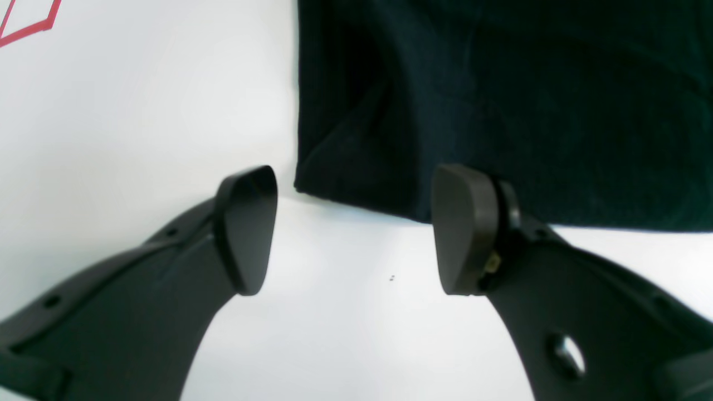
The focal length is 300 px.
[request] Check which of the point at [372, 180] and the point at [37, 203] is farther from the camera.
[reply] Probably the point at [37, 203].
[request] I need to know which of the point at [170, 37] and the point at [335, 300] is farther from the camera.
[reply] That would be the point at [170, 37].
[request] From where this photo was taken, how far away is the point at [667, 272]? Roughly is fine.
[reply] The depth is 5 in.
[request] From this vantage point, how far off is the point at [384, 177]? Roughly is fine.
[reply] 6 in.
